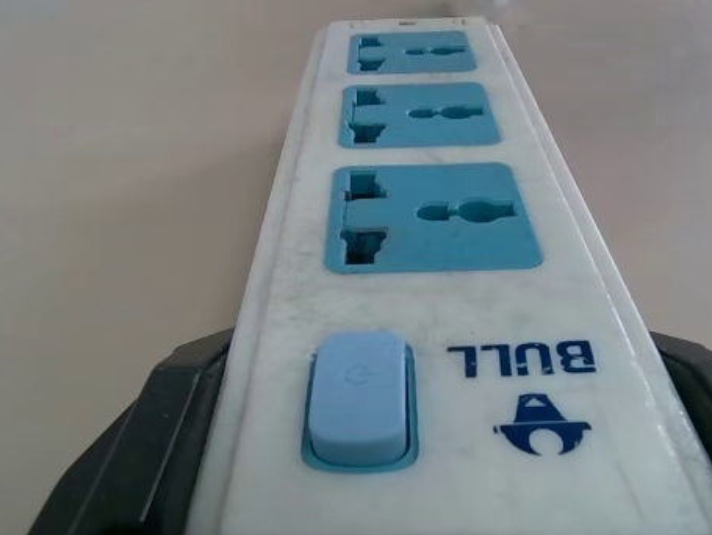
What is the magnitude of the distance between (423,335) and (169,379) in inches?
1.23

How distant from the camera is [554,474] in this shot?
0.203ft

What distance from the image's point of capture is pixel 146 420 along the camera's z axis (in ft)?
0.220

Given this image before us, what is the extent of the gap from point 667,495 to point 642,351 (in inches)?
0.72

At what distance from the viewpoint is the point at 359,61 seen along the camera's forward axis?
163 millimetres

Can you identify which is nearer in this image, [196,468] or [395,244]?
[196,468]

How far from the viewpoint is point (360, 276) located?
0.086 meters

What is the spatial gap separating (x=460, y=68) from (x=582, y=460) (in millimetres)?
114

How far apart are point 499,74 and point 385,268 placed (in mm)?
84

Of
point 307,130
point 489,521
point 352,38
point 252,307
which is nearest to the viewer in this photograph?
point 489,521

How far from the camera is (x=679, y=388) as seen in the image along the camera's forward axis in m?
0.072

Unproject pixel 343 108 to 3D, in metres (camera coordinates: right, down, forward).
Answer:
(-0.003, -0.034, 0.136)

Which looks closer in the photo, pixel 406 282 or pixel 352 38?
pixel 406 282

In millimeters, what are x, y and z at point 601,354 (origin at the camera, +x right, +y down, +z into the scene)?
(29, 10, 72)

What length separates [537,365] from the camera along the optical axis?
0.235 feet

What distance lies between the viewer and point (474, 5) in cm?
28.8

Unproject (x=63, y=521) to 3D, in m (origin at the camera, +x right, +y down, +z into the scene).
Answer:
(-0.028, 0.024, 0.058)

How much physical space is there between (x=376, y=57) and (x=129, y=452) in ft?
0.415

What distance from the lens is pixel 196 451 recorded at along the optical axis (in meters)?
0.067

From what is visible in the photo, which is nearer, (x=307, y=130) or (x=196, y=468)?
(x=196, y=468)

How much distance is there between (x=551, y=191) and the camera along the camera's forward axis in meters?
0.105

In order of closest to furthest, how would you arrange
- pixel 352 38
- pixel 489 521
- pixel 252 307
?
pixel 489 521, pixel 252 307, pixel 352 38

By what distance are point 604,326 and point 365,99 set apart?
8.8 cm
